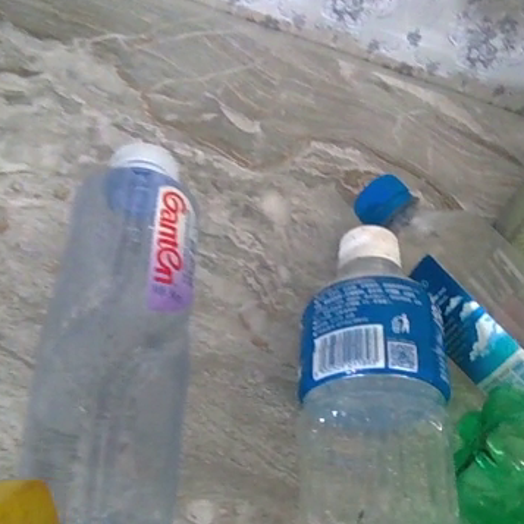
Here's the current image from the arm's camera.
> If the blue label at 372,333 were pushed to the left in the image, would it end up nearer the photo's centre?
yes
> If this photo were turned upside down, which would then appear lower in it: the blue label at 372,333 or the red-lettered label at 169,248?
the red-lettered label
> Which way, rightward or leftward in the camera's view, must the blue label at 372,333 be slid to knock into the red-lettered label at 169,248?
leftward
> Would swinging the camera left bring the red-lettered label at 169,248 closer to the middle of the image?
yes
